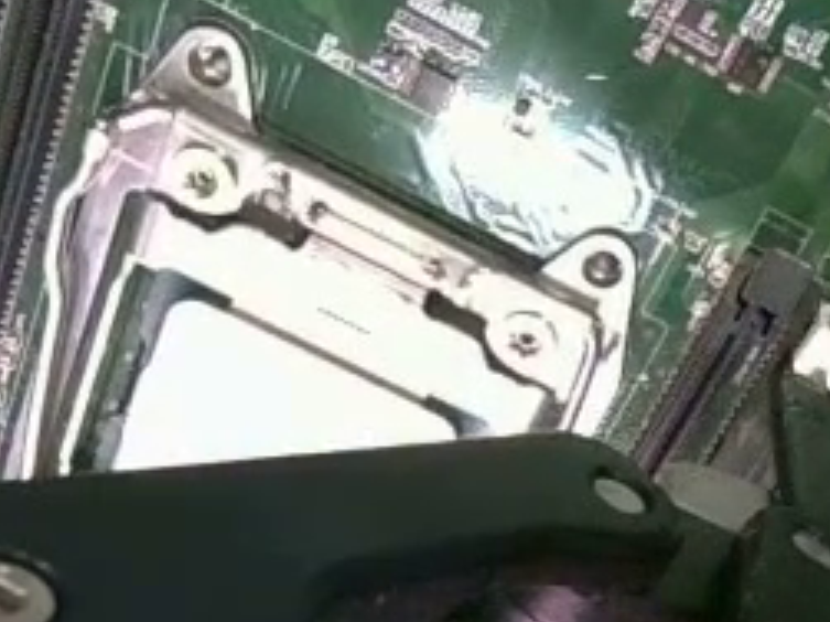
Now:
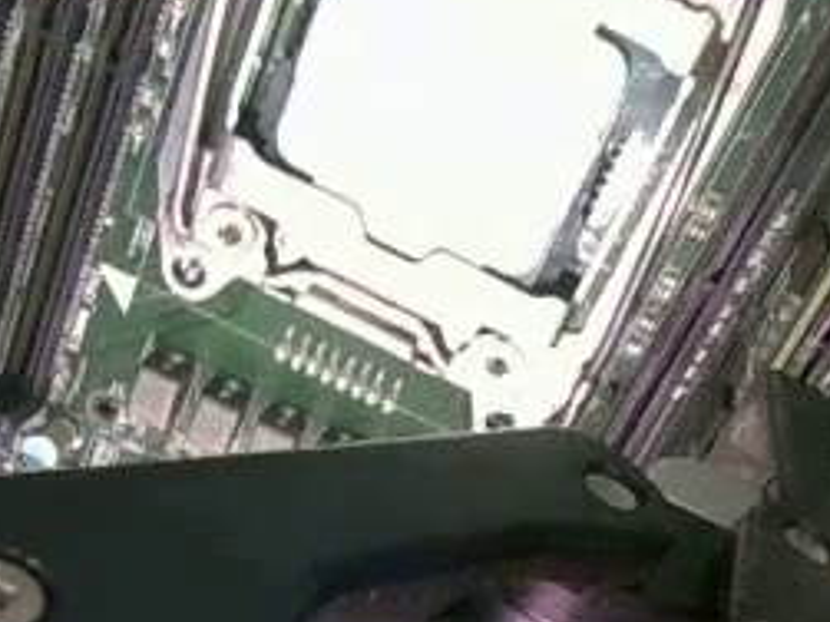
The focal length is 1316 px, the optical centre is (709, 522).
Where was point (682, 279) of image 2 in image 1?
hidden
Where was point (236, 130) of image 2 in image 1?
hidden
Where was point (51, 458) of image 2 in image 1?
out of view
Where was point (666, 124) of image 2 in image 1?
hidden
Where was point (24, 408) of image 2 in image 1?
out of view
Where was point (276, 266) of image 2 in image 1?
hidden
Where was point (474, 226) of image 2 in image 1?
hidden
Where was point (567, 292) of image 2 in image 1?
out of view
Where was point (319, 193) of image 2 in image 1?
hidden
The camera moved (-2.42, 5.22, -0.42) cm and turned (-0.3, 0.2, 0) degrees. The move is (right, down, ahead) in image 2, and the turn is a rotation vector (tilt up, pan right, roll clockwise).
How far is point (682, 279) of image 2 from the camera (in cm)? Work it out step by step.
Match in image 1: hidden, so can't triangulate
Estimated depth ~ 21.0 cm
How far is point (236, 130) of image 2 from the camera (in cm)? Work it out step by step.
Match in image 1: hidden, so can't triangulate
Estimated depth ~ 19.6 cm
